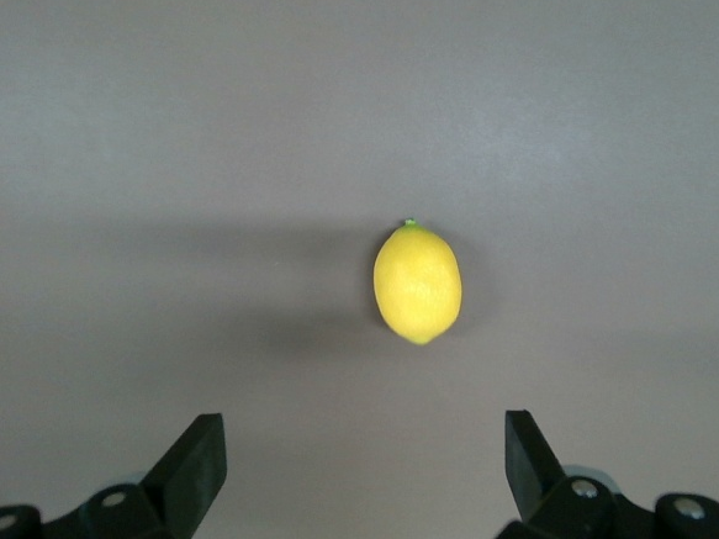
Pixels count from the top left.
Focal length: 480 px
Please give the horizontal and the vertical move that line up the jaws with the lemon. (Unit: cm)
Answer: Depth aside, aligning with the lemon needs a move of 2.7 cm to the right and 0.8 cm up.
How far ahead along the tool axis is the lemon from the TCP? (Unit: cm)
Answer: For the fingertips to be even with the lemon, the arm must advance 18.3 cm.
